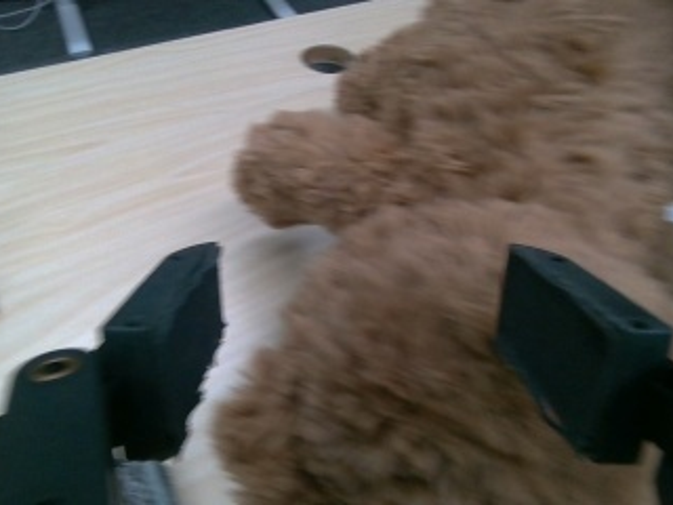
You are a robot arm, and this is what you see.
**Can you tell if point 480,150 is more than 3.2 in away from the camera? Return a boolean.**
True

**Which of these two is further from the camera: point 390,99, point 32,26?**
Point 32,26

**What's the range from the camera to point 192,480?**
7.4 in

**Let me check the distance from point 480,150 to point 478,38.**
2.0 in

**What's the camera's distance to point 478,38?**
7.3 in

